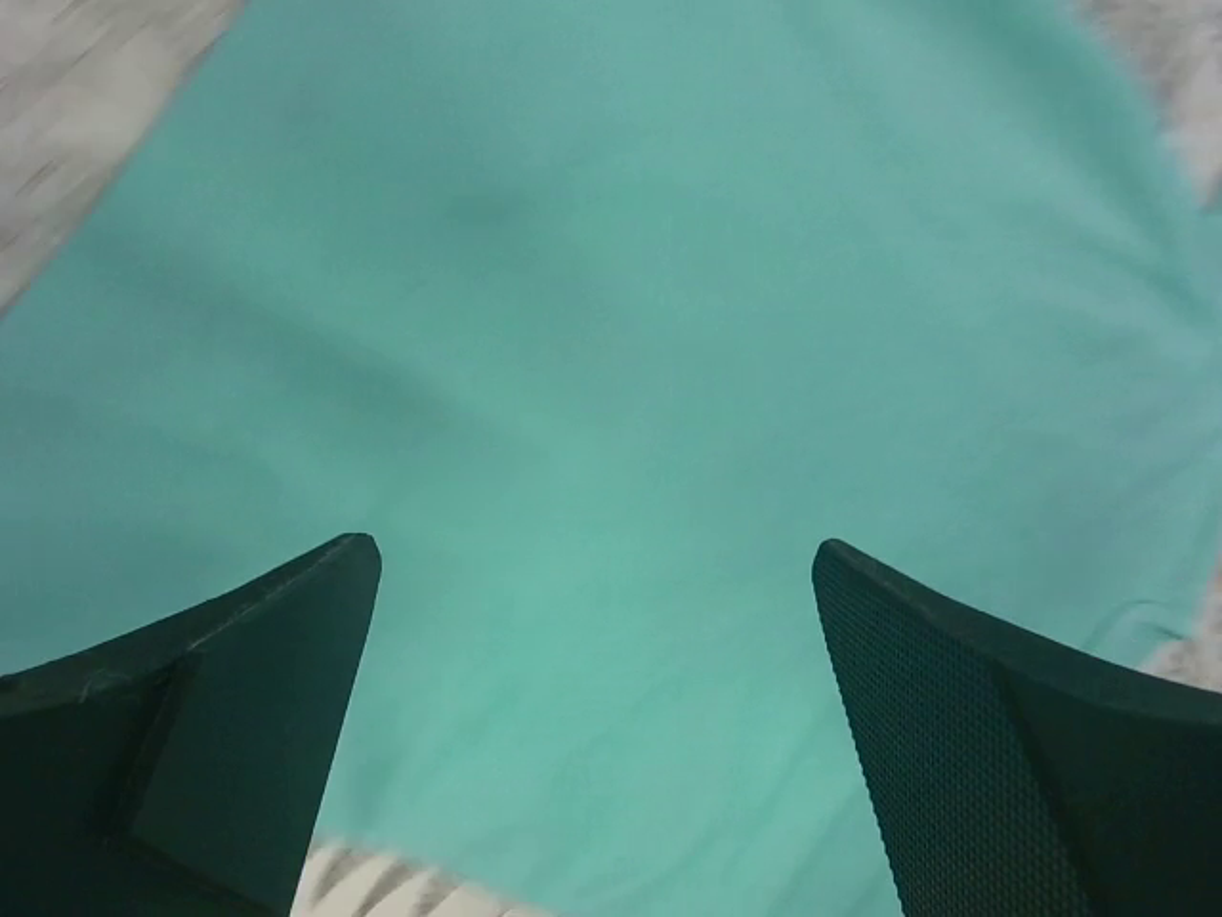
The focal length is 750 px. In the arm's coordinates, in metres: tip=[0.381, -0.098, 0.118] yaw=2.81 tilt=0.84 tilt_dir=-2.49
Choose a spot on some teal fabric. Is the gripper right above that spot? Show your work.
Teal fabric: at (600, 304)
Going straight down, the gripper lands at: (426, 469)
Error right in the picture ≈ 0.059 m
Error up in the picture ≈ 0.049 m
Picture right, in the arm's axes = (cos(yaw), sin(yaw)) = (cos(2.81), sin(2.81)) = (-0.946, 0.326)
Picture up, in the arm's axes = (-sin(yaw), cos(yaw)) = (-0.326, -0.946)
Move = error right * picture right + error up * picture up = 0.059 * (-0.946, 0.326) + 0.049 * (-0.326, -0.946) = (-0.072, -0.027) m
New position = tip + move = (0.381, -0.098) + (-0.072, -0.027) = (0.309, -0.125) m
Distance to move = sqrt((-0.072)^2 + (-0.027)^2) = 0.077 m
Lined up (within 0.02 m)? 0.077 >= 0.02, so no
